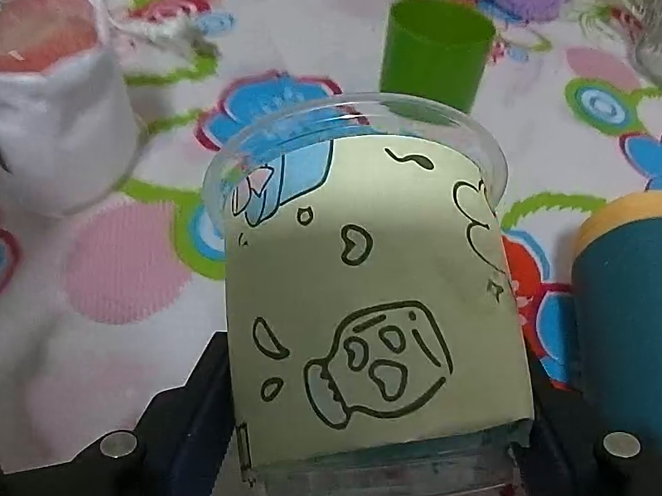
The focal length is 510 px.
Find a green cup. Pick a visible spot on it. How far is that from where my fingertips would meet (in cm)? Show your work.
Where the fingertips would meet: pixel (373, 355), depth ~ 12.9 cm
Green cup: pixel (430, 65), depth ~ 22.3 cm
Forward = object depth - fingertip depth = 22.3 - 12.9 = 9.4 cm
Right of the fingertips ~ 2.7 cm
Down from the fingertips ~ -10.4 cm
Distance = sqrt(forward**2 + right**2 + down**2) = sqrt(9.4**2 + 2.7**2 + (-10.4)**2) = 14.3 cm
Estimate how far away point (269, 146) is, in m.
0.102
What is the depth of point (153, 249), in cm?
17.9
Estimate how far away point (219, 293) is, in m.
0.172
